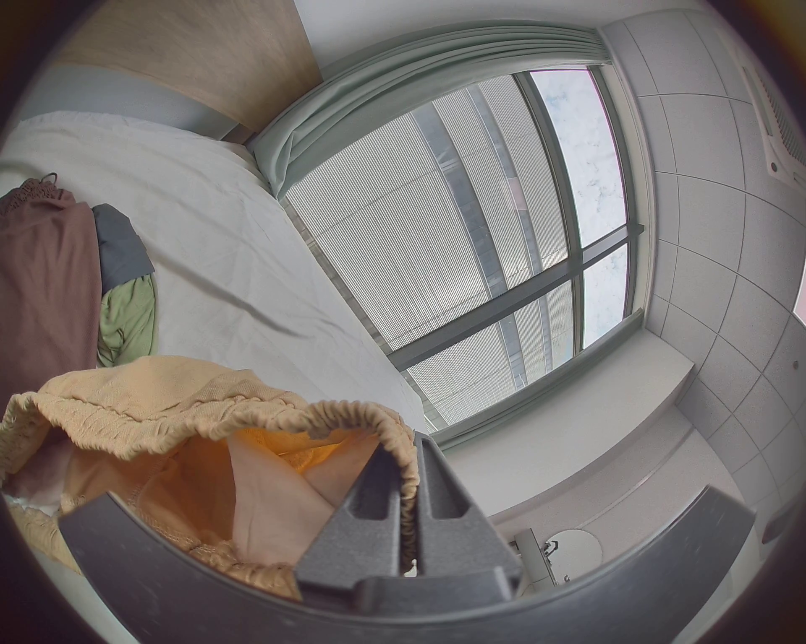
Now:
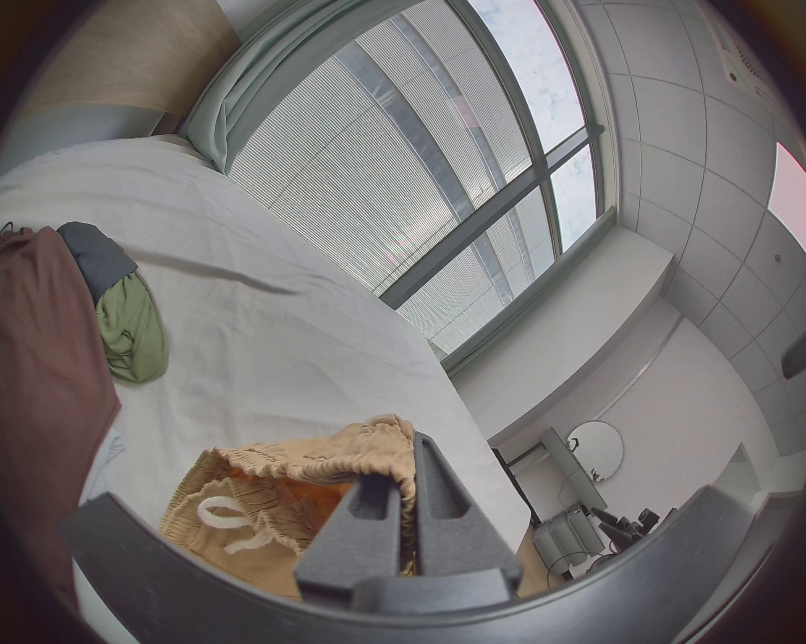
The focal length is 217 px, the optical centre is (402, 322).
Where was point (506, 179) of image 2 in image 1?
[543, 264]
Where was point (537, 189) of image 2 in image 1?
[568, 282]
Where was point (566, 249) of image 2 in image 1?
[587, 346]
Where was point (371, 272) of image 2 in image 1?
[394, 324]
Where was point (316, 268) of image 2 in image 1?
[334, 311]
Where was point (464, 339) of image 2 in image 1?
[466, 414]
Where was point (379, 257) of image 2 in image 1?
[405, 311]
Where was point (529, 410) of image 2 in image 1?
[514, 504]
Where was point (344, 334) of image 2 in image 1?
[336, 387]
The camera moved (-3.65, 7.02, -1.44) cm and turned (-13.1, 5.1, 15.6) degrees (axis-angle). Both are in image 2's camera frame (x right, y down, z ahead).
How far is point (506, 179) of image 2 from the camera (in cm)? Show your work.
In image 1: (543, 264)
Lens distortion: too large to triangulate
Depth ~ 133.6 cm
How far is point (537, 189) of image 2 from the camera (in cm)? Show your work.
In image 1: (568, 282)
Lens distortion: too large to triangulate
Depth ~ 139.1 cm
